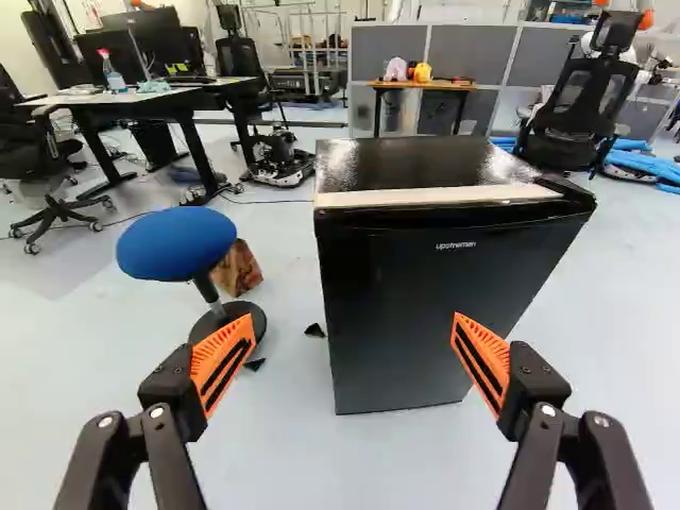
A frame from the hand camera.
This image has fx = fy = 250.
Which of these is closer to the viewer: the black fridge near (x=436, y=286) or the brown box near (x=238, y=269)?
The black fridge.
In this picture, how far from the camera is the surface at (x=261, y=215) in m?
1.94 meters.
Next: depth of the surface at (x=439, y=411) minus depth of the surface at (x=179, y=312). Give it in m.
-0.34 meters.
